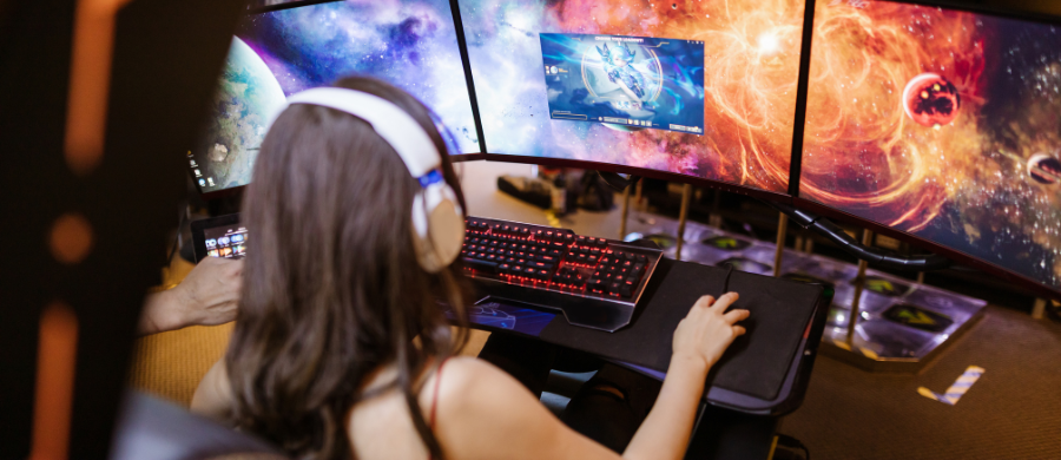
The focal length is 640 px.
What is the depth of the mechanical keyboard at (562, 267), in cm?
102.9
